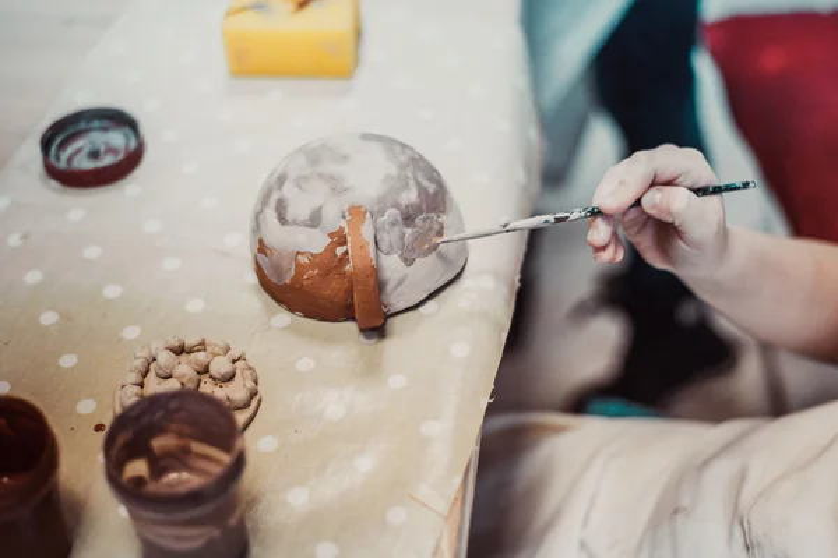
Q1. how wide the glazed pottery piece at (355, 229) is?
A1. 109 millimeters.

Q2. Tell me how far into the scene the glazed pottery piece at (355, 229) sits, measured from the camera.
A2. 633 millimeters.

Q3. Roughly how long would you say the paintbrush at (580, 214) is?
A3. 171 millimeters.

